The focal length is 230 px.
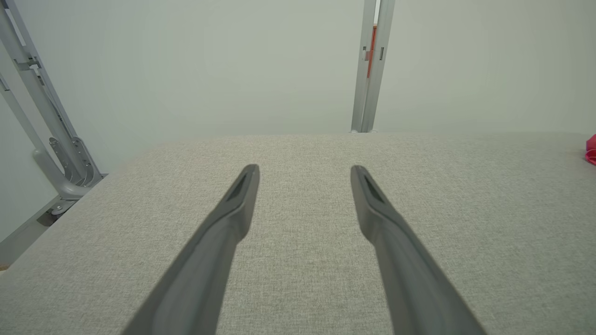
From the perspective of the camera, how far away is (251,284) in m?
0.199

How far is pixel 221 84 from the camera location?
696mm

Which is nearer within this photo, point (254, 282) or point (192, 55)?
point (254, 282)

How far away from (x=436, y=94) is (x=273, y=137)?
0.576 metres

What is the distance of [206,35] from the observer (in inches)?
24.64

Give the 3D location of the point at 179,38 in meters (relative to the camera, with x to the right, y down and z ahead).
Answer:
(-0.332, -0.342, 0.629)

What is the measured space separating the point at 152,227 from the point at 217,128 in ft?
1.828

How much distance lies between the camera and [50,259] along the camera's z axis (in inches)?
9.01

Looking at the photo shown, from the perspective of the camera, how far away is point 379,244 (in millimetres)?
80

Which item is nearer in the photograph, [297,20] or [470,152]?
[470,152]

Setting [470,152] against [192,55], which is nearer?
[470,152]

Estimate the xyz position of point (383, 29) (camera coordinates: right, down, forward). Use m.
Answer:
(0.237, -0.363, 0.622)

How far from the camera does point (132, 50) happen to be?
0.641 metres

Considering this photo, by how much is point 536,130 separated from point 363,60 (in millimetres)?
693

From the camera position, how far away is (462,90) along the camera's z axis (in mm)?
706

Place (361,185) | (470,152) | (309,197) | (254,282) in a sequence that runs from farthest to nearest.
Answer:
(470,152), (309,197), (254,282), (361,185)

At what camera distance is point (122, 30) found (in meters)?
0.614

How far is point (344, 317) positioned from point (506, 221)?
8.55 inches

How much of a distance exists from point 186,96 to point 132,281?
0.630 metres

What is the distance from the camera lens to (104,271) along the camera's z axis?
0.698 feet

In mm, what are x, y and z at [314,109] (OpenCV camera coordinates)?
(55, -166, 739)

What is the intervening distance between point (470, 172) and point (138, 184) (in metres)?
0.490

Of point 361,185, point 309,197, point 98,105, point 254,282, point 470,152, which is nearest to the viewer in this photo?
point 361,185
